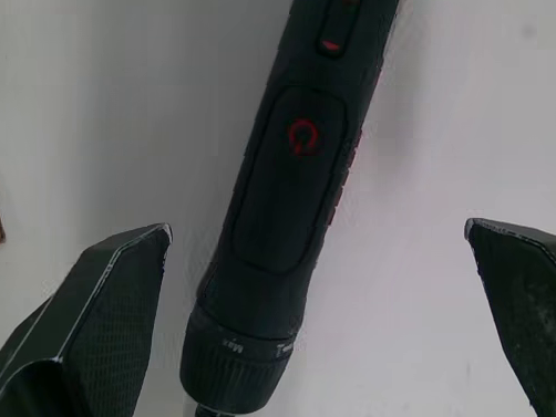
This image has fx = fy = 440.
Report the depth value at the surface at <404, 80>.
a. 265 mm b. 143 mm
b
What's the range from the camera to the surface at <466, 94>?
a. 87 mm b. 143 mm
b
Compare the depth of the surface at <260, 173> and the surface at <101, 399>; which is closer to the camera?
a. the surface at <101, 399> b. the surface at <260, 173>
a
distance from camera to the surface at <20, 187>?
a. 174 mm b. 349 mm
a
